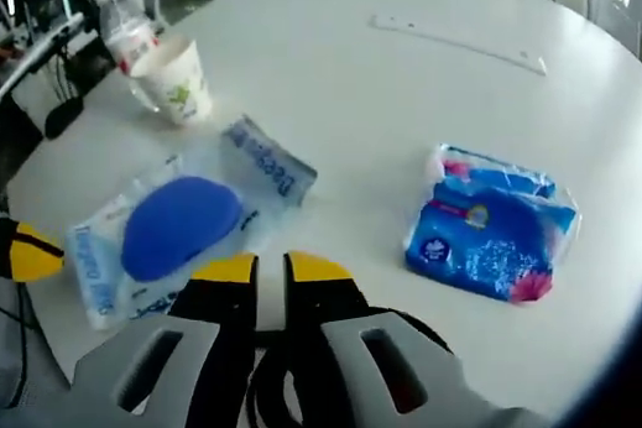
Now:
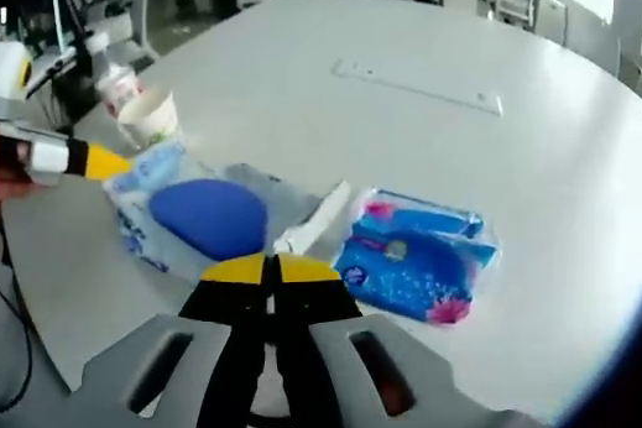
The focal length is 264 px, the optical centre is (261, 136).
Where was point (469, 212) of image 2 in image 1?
[538, 172]
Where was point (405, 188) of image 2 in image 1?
[472, 145]
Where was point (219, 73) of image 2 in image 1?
[244, 30]
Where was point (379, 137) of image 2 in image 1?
[435, 90]
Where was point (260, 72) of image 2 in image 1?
[290, 26]
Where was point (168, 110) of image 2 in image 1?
[191, 60]
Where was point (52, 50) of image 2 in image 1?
[59, 20]
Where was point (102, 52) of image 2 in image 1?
[111, 1]
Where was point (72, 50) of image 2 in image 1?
[80, 15]
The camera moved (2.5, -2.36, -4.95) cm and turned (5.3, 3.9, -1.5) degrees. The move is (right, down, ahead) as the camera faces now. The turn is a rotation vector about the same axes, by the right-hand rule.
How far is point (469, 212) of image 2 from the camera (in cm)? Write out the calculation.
Match in image 1: (538, 172)
Lens distortion: too large to triangulate
Depth by eye ≈ 19.1 cm
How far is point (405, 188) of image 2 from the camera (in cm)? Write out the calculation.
Match in image 1: (472, 145)
Lens distortion: too large to triangulate
Depth by eye ≈ 23.3 cm
